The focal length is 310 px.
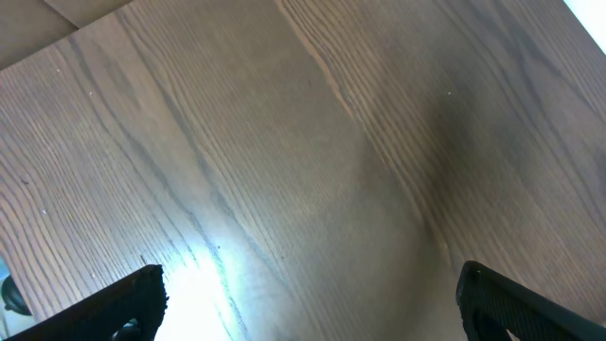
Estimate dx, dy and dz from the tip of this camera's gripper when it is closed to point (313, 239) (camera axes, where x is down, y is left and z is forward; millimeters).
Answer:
(49, -12, 282)

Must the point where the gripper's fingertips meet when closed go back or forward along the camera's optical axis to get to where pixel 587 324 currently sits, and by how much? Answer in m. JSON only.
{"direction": "back", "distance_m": 0.036}

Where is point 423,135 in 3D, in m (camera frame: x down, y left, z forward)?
(-0.047, -0.156, 0.403)

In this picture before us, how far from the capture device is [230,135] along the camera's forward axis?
15.25 inches

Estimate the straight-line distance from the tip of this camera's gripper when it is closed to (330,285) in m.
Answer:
0.30

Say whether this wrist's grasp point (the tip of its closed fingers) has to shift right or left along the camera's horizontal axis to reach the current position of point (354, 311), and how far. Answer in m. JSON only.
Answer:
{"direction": "right", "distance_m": 0.061}

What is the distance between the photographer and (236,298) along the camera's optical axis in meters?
0.36

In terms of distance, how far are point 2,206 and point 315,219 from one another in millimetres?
375

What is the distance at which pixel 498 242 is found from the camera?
39.0 centimetres

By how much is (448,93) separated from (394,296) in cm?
27.5

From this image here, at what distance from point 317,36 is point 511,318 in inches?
15.89

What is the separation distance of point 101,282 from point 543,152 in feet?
1.91

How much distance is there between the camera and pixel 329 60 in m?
0.41

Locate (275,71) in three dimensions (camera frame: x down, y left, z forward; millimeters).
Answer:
(-130, 39, 402)

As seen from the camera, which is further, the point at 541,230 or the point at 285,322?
the point at 541,230

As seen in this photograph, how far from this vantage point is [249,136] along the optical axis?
0.39 metres

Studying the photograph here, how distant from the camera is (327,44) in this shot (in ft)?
1.35

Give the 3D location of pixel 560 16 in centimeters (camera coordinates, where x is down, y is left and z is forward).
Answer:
(-22.2, -36.5, 43.6)

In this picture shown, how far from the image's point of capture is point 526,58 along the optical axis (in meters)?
0.42

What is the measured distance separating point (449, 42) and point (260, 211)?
344mm

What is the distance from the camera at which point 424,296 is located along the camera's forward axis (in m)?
0.38

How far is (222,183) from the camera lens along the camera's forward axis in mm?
379

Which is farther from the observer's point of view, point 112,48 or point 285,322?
point 112,48

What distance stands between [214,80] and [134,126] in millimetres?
114
